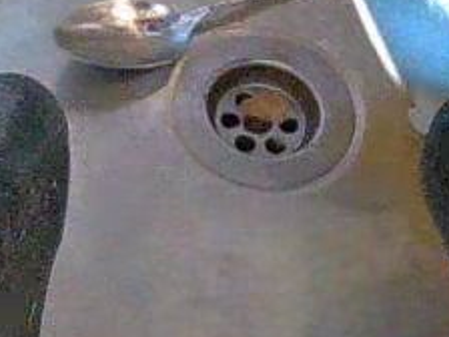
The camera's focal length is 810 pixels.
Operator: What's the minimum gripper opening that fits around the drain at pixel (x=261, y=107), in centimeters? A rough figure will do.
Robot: 8cm
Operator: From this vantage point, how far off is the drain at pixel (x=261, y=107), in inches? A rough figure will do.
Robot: 15in
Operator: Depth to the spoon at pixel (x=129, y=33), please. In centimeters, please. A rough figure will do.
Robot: 36cm
